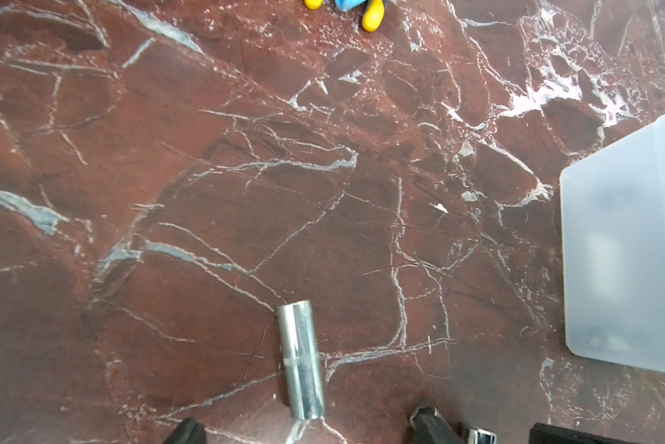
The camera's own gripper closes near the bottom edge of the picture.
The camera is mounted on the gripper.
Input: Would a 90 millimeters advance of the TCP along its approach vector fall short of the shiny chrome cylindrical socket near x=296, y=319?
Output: no
